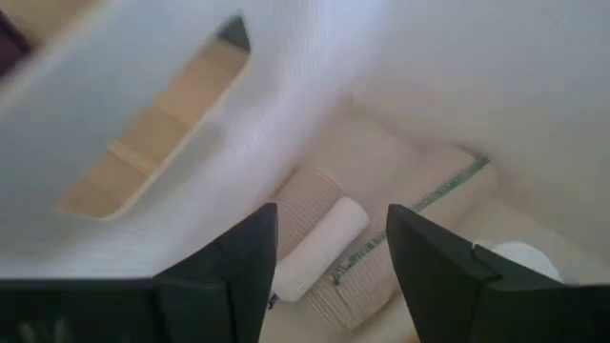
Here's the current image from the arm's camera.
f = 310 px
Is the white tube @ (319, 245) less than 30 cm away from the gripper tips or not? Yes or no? yes
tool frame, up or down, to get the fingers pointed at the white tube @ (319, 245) down
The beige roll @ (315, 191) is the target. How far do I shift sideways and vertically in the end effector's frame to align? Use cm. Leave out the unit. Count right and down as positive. -0.2, 4.2
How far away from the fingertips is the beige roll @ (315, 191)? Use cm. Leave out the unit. 12.9
